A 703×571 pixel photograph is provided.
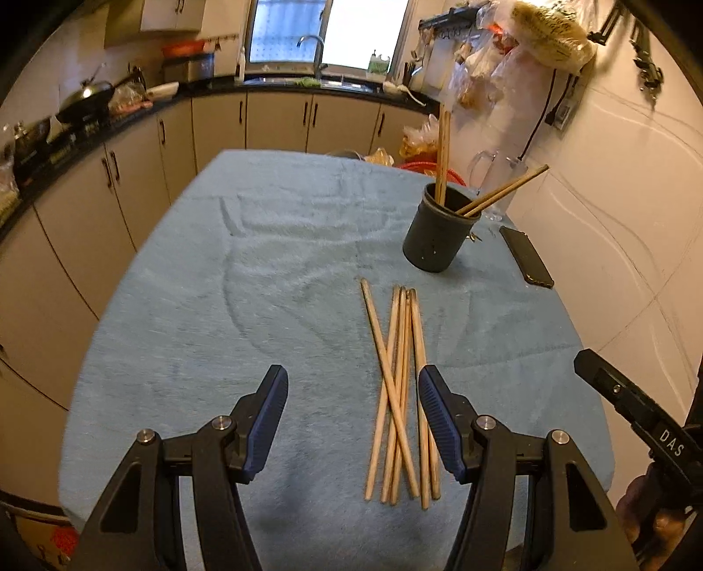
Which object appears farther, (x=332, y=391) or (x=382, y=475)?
(x=332, y=391)

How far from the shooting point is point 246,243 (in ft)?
1.08

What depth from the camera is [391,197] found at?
1.567 ft

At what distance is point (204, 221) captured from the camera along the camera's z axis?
0.34 metres

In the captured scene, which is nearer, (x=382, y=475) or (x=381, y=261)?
(x=382, y=475)

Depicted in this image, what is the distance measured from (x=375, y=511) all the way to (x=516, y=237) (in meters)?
0.55

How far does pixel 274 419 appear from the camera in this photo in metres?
0.09

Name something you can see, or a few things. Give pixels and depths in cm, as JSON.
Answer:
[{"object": "holder cup", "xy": [435, 237], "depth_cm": 32.0}, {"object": "blue-clothed bench", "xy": [263, 307], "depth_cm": 27.2}]

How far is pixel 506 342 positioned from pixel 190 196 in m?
0.54

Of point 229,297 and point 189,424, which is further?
point 229,297

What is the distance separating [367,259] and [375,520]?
0.972ft

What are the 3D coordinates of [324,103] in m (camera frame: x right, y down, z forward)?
(-0.147, -1.057, 1.152)

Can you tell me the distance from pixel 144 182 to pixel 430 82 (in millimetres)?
1694

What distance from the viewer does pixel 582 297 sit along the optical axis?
1.448 feet

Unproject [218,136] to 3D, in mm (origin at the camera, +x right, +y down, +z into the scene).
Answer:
(-785, -977, 1234)

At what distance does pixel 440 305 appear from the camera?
324 millimetres

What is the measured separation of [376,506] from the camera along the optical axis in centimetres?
16.9

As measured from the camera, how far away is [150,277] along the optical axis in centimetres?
26.1
